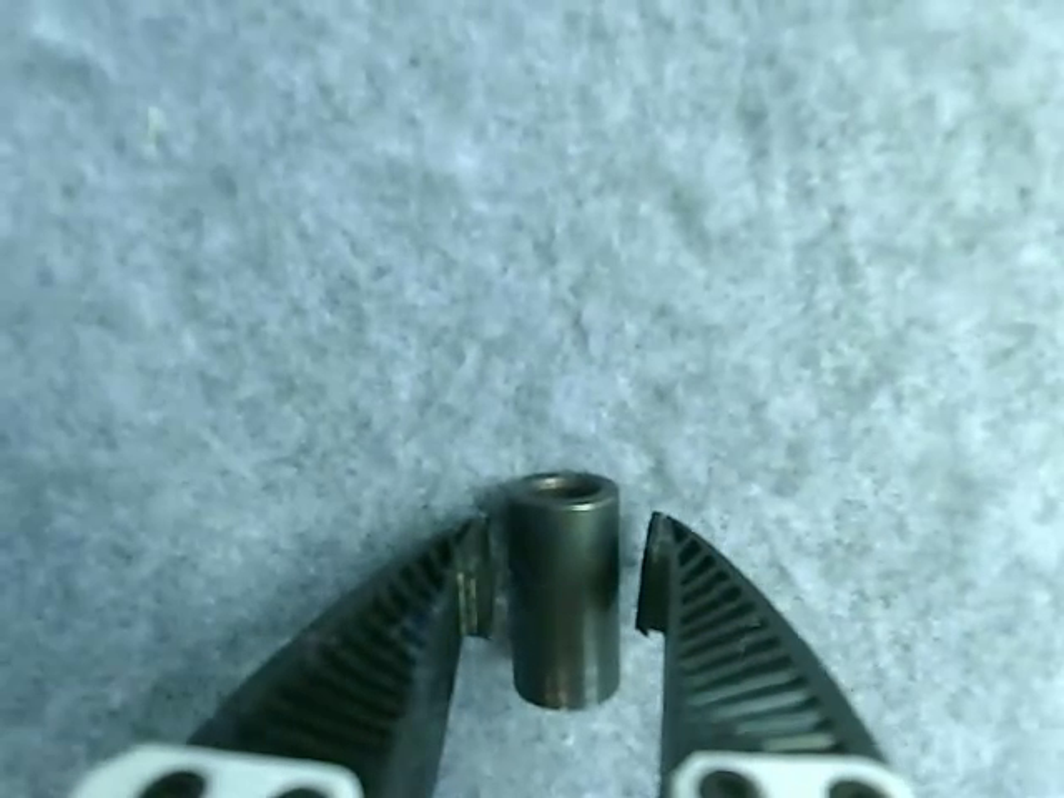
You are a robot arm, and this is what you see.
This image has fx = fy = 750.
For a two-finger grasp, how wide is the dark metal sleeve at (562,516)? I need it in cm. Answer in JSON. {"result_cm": 1.6}
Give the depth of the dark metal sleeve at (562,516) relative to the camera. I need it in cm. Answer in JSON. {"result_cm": 10.9}
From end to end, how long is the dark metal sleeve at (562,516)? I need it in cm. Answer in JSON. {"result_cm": 3.6}
